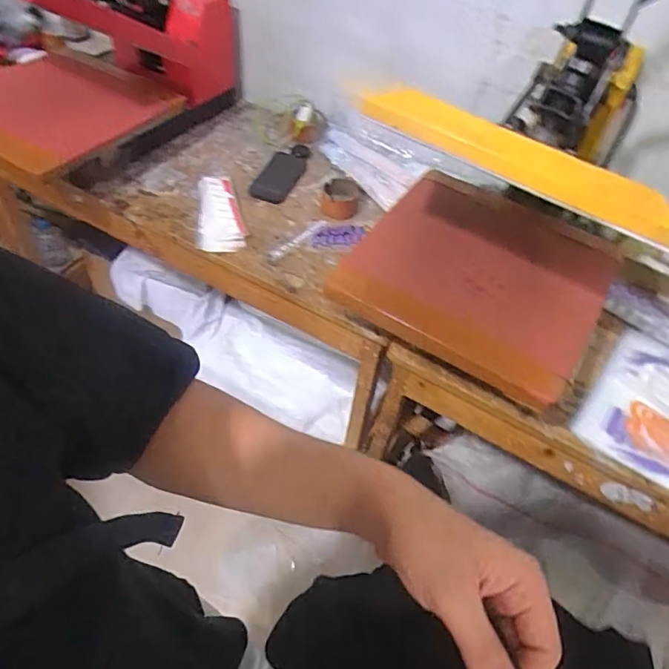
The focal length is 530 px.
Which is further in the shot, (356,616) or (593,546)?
(593,546)

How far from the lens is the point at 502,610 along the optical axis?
30.7 centimetres

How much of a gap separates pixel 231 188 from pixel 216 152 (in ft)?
0.47

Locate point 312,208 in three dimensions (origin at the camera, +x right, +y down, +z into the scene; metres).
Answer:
(-0.046, -0.262, 1.110)

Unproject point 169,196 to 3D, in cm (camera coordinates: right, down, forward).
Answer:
(-33.1, -27.8, 106.8)

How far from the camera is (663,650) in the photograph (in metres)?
1.23

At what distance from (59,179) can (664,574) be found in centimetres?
157.4

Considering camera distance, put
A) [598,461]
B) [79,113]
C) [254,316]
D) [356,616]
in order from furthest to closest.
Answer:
[254,316], [79,113], [598,461], [356,616]

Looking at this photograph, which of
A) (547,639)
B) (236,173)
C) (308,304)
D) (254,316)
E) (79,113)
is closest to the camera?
(547,639)

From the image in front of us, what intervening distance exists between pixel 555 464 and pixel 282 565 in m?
0.79

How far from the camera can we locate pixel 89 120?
4.202ft

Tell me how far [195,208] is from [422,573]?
90.4 centimetres

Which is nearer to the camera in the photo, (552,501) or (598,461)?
(598,461)

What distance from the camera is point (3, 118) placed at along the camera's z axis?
135.1 cm

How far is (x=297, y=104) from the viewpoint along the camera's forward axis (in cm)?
124.4

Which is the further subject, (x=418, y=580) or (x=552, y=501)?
(x=552, y=501)

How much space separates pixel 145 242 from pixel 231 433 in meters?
0.80

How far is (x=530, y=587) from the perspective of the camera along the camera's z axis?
0.30m

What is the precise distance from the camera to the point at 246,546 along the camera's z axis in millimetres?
1402

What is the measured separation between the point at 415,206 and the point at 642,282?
492 mm

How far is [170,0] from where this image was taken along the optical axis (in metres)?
1.01

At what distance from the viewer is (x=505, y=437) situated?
35.97 inches

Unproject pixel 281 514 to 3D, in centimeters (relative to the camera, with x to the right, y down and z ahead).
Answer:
(-3.9, 13.2, 39.0)
